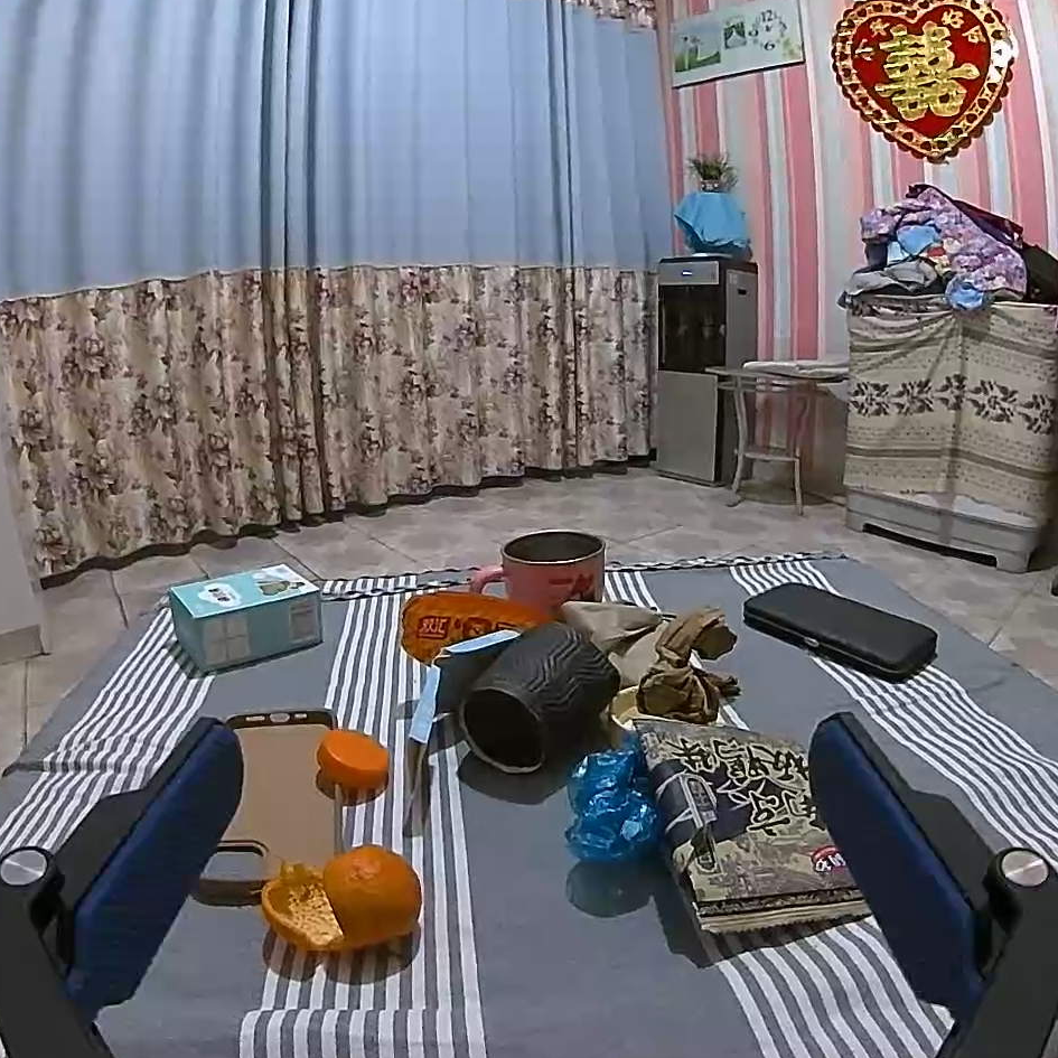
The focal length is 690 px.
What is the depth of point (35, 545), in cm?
185.5
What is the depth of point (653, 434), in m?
3.275
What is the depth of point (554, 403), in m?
3.055
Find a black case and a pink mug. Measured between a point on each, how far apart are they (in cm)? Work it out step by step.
Black case: at (842, 628), depth: about 48.6 cm
Pink mug: at (550, 568), depth: about 49.3 cm
Difference in the image plane: about 23.0 cm
Depth difference = 49.3 - 48.6 = 0.7 cm
Straight-line distance = sqrt(difference in the image plane^2 + depth difference^2) = sqrt(23.0^2 + 0.7^2) = 23.0 cm
